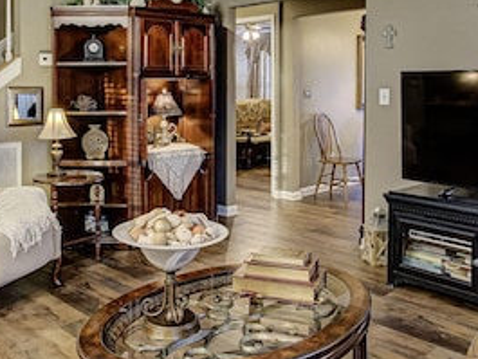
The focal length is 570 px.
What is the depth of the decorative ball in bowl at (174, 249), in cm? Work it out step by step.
Edges: (111, 233), (229, 233)
Real size ≈ 38.3 cm
Size in pixels = 229 − 111 = 118 px
Depth = focal length × real size / size in pixels = 570 × 38.3 / 118 = 185.0 cm
